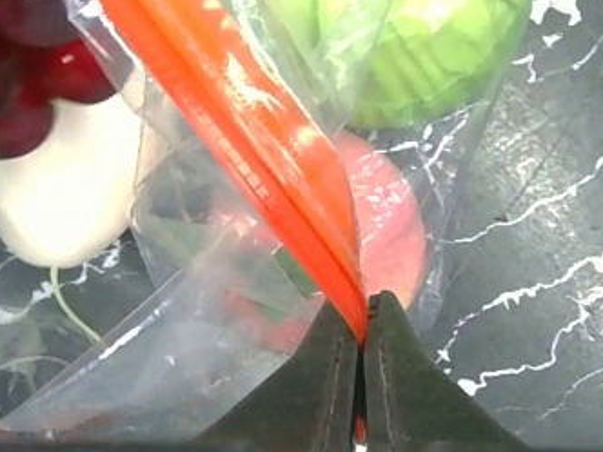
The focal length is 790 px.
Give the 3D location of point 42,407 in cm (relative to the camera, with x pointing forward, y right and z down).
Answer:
(31.4, -9.8, 7.0)

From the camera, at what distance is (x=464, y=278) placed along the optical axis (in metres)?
0.29

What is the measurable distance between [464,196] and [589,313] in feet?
0.21

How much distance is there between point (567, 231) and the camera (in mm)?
280

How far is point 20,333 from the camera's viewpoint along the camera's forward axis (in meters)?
0.32

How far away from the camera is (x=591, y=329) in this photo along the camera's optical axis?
281 millimetres

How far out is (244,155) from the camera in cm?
11.2

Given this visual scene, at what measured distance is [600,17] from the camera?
0.27 meters

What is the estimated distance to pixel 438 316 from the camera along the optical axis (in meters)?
0.29

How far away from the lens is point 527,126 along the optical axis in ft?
0.92

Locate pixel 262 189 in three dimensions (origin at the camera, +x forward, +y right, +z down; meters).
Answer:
(0.113, -0.005, -0.005)

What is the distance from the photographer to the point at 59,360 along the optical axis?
31.7cm

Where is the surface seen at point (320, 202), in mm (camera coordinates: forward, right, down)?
(114, 3, -3)
